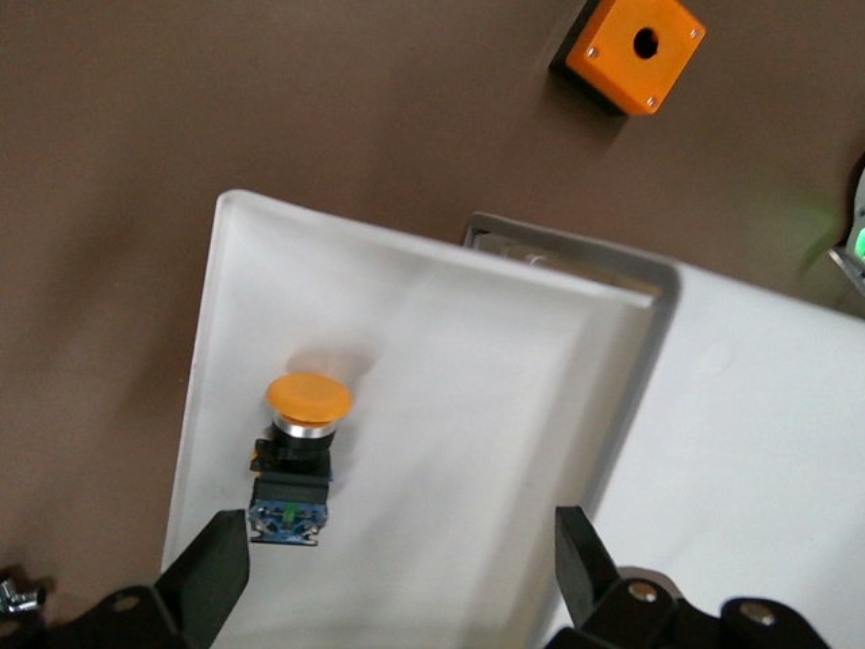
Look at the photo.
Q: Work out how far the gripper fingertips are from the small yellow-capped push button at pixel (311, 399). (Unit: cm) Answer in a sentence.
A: The gap from the gripper tips to the small yellow-capped push button at pixel (311, 399) is around 9.5 centimetres.
